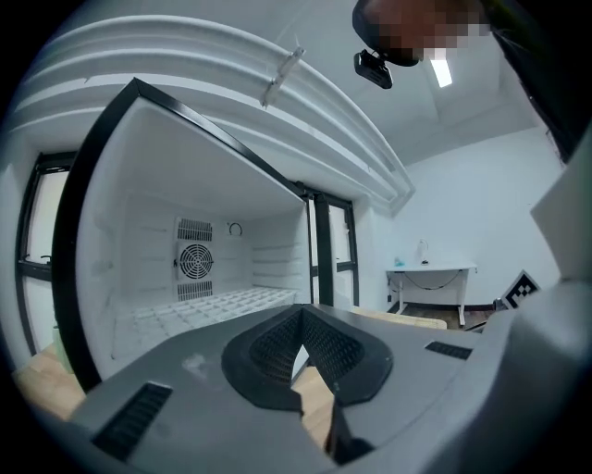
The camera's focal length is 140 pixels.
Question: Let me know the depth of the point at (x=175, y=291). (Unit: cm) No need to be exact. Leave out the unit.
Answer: 23

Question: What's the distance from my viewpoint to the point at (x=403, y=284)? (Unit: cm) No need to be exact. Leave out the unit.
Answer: 188

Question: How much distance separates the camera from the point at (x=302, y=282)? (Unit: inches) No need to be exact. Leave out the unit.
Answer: 14

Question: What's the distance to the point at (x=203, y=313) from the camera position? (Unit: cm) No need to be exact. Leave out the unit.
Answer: 19

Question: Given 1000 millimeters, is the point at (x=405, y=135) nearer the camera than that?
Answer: no

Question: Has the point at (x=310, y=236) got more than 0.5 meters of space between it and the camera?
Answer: no

